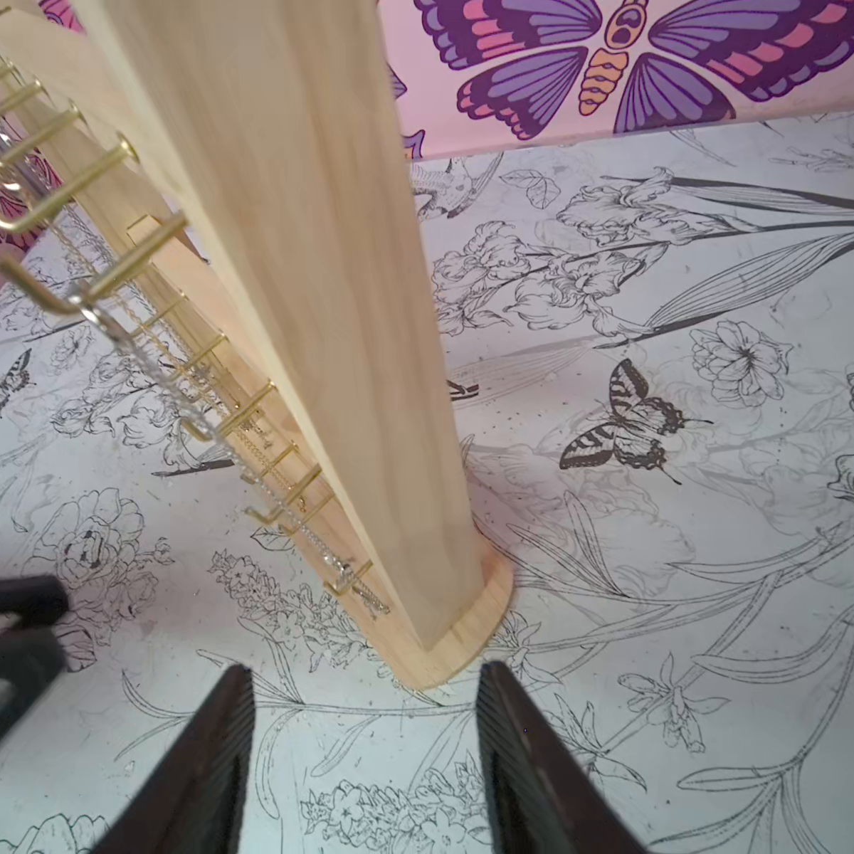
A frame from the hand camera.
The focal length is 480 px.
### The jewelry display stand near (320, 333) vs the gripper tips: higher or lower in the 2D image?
higher

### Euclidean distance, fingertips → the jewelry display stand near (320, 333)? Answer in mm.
72

